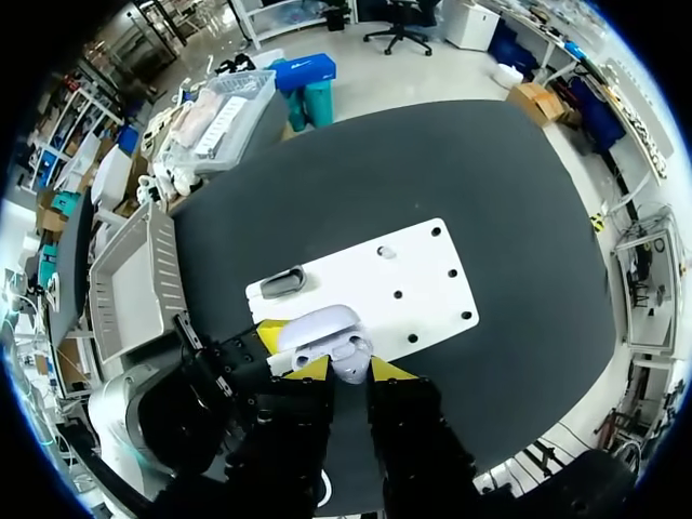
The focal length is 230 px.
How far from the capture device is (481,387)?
269 mm

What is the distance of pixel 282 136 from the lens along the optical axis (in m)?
0.649

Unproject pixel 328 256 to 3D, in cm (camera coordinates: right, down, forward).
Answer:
(-3.0, -2.0, 30.4)

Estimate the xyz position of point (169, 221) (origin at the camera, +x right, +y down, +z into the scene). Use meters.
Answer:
(-0.352, -0.098, 0.332)

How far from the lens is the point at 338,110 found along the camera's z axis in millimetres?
1235

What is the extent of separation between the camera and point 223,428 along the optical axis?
5.09 inches

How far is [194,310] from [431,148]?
48.7cm

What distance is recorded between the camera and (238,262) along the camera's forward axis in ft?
1.064

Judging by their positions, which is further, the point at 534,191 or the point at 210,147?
the point at 210,147

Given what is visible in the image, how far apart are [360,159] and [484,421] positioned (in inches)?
18.36

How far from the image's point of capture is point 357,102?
4.043 feet

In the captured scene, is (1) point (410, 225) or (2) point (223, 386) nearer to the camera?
(2) point (223, 386)

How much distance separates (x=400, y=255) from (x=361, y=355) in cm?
20.7

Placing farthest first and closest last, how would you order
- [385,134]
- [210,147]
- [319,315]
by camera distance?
[210,147] > [385,134] > [319,315]

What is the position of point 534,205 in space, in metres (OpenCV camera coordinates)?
(0.326, -0.117, 0.295)

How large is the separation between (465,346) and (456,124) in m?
0.383

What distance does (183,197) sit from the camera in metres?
0.638

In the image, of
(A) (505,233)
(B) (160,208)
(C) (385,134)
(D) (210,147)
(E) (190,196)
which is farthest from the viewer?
(B) (160,208)

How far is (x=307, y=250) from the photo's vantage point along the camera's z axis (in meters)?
0.316

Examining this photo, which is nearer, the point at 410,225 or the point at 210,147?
the point at 410,225

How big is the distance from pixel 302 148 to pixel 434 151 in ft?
0.726

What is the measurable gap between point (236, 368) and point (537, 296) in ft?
1.348

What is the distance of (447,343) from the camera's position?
283 mm
